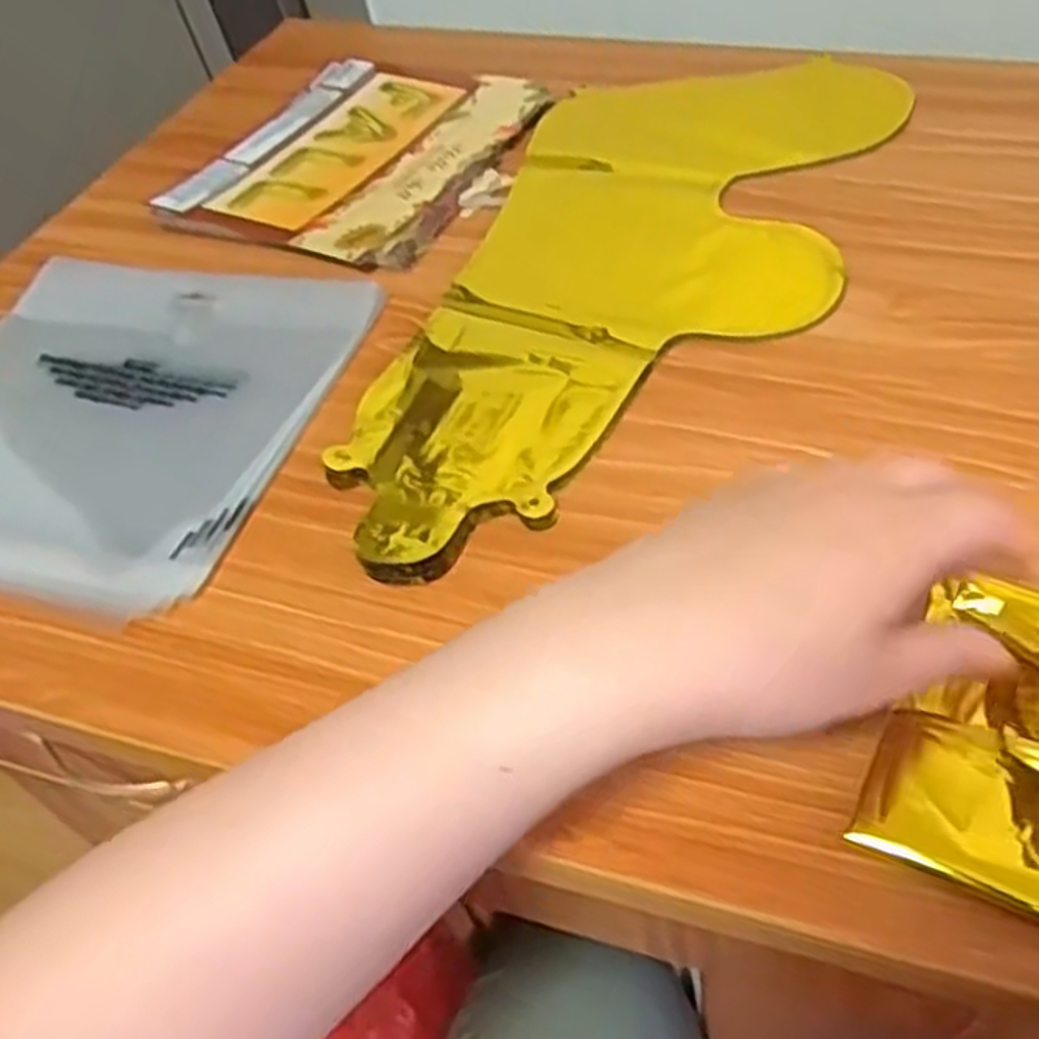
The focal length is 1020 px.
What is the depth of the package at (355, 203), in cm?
61.0
